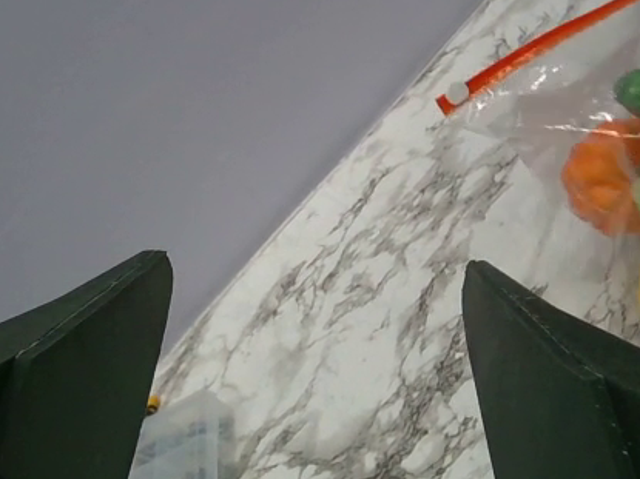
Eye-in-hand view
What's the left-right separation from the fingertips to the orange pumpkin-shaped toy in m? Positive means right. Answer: 0.181
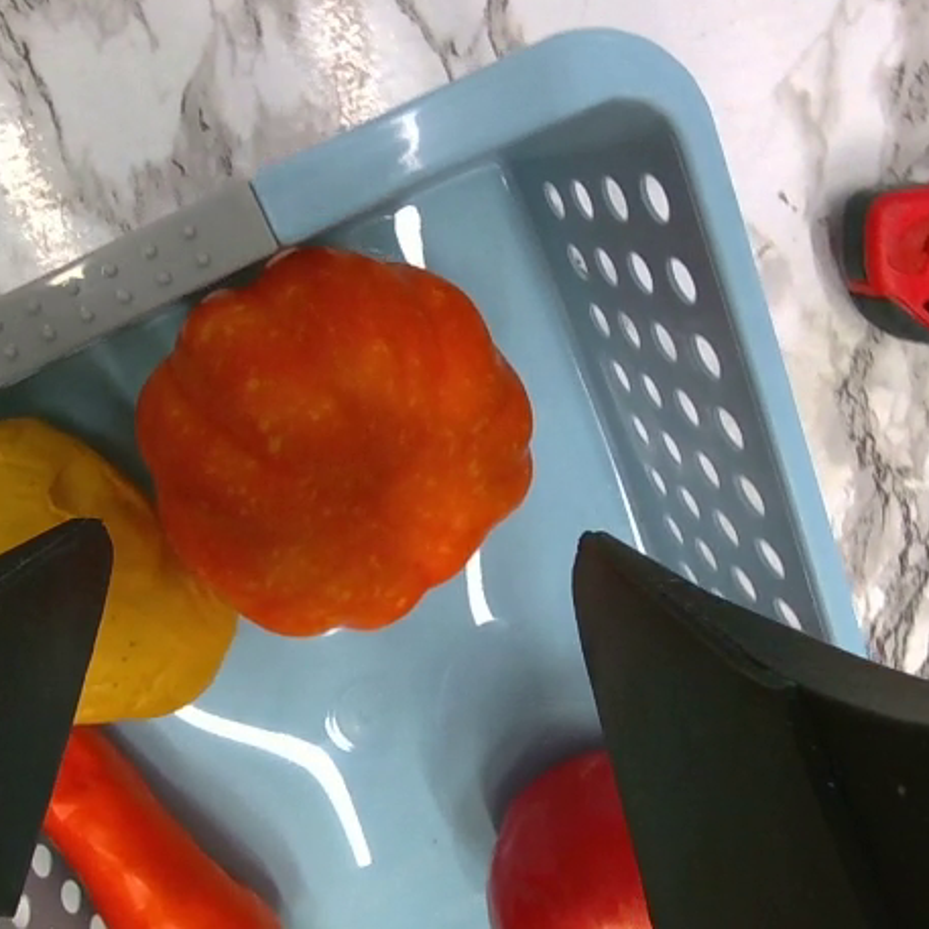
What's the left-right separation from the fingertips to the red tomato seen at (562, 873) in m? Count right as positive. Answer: 0.056
